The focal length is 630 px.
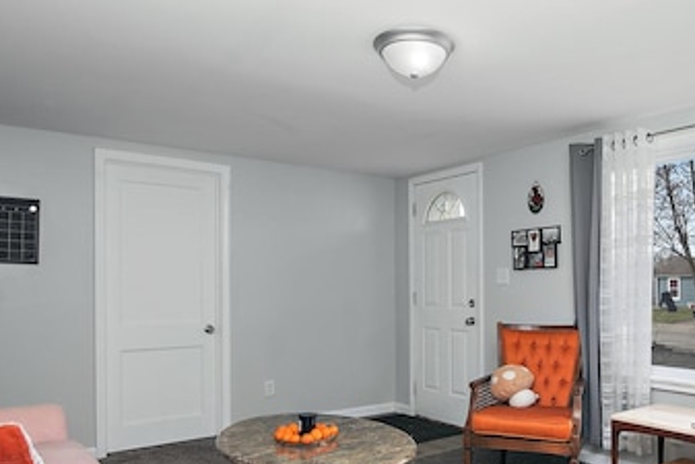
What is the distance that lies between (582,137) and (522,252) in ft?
3.04

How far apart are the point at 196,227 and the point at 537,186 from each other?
8.56ft

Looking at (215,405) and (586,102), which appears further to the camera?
(215,405)

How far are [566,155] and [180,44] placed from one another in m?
2.57

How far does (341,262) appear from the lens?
5742 millimetres

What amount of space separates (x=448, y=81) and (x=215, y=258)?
266 cm

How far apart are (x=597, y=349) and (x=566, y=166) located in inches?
51.5

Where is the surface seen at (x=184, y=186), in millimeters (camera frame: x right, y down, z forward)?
(-1182, -316, 5125)

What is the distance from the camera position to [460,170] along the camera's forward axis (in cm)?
522

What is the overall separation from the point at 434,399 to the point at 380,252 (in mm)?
1457

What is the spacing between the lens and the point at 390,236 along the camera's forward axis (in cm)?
601

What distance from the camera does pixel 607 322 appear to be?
3707 mm

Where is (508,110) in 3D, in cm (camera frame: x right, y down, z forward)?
(96, -71, 369)

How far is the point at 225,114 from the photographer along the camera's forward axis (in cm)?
407

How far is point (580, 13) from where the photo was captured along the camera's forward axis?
7.84 feet

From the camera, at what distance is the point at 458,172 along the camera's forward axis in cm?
523

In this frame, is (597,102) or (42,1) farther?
(597,102)

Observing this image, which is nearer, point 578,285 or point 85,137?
point 578,285

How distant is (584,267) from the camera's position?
12.8ft

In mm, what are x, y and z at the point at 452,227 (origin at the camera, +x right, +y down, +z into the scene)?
(904, -31, 5285)

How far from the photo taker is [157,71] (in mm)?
3333

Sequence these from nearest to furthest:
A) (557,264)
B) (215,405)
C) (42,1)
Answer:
(42,1) → (557,264) → (215,405)

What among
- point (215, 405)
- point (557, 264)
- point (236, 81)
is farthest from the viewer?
point (215, 405)
